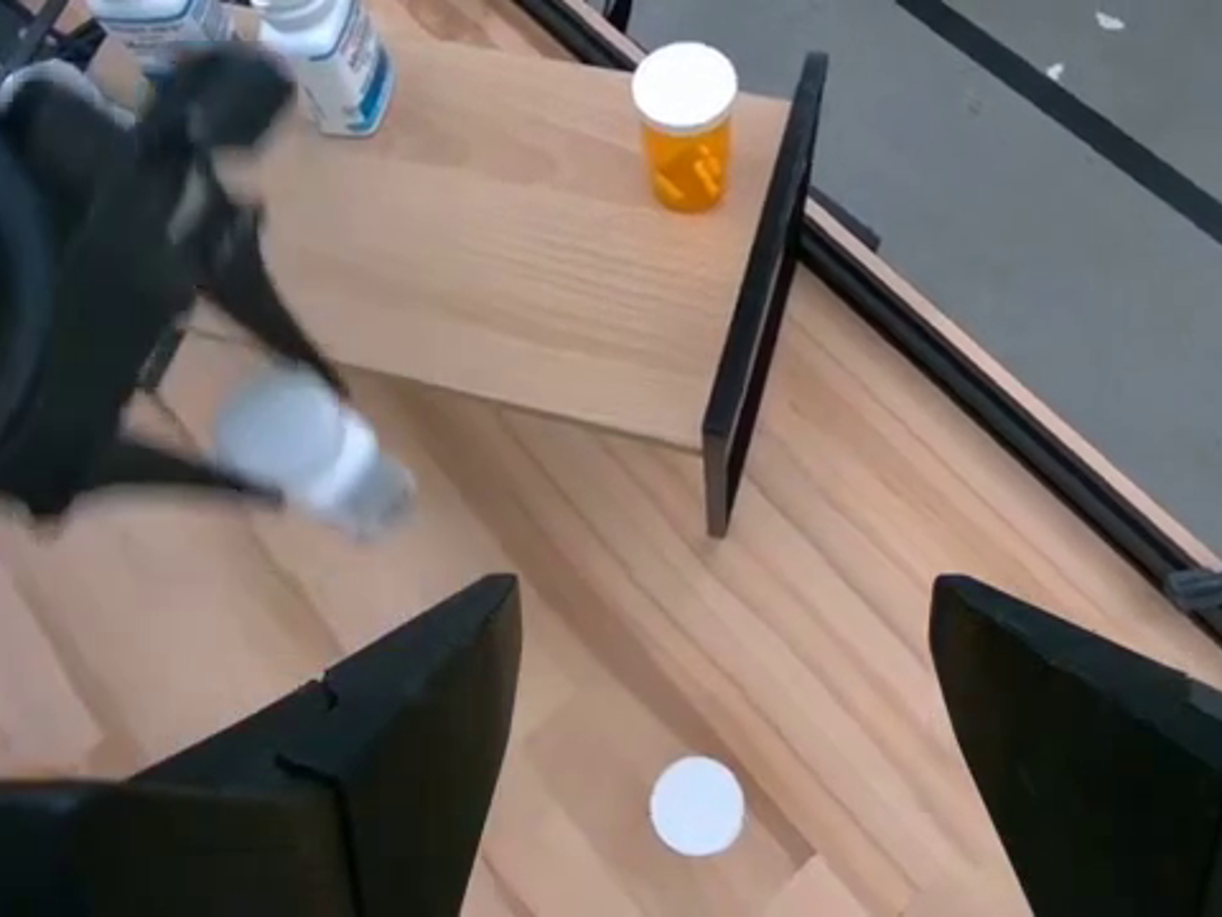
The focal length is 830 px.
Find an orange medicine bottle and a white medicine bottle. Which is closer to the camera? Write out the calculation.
Orange medicine bottle: pixel (683, 80), depth: about 34.9 cm
White medicine bottle: pixel (355, 90), depth: about 40.6 cm
Compare the depths: 34.9 < 40.6
Closer: orange medicine bottle
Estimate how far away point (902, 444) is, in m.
0.517
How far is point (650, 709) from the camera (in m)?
0.473
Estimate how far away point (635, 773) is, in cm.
46.2
